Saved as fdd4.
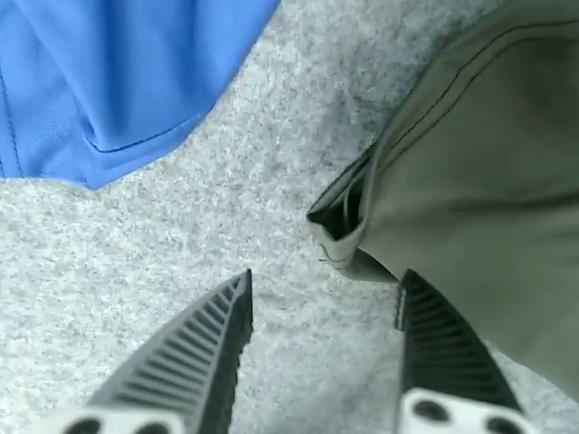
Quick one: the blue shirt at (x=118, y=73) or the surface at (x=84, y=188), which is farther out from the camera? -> The surface at (x=84, y=188) is further.
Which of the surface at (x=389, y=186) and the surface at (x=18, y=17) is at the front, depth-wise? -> The surface at (x=18, y=17) sits closer.
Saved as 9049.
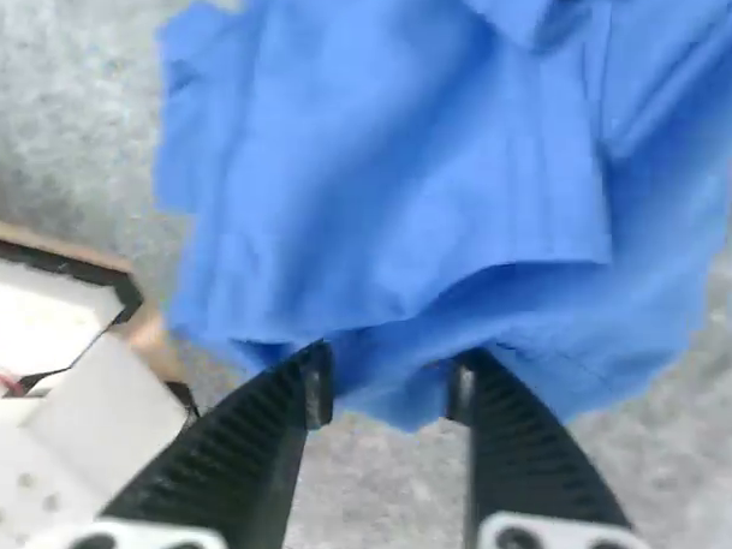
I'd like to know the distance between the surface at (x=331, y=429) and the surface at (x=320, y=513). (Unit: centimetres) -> Best guess: 5.1 centimetres.
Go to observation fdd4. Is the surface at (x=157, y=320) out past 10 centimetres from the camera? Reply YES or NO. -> YES
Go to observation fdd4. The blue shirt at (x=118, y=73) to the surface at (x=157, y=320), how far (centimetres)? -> The distance is about 11.9 centimetres.
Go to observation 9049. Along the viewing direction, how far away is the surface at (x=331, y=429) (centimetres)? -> The depth is 23.1 centimetres.
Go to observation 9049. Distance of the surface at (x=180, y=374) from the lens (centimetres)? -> The surface at (x=180, y=374) sits about 22.2 centimetres away.
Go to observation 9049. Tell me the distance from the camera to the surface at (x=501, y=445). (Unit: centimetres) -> 9.7 centimetres.
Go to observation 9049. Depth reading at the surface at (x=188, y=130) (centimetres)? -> About 16.9 centimetres from the camera.
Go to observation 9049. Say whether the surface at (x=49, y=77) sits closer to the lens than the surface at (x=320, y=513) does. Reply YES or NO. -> YES
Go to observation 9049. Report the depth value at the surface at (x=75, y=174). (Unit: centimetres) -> About 18.4 centimetres from the camera.
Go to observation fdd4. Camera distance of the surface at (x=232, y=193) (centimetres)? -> 16.9 centimetres from the camera.
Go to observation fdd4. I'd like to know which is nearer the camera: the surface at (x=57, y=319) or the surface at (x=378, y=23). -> The surface at (x=378, y=23) is closer to the camera.
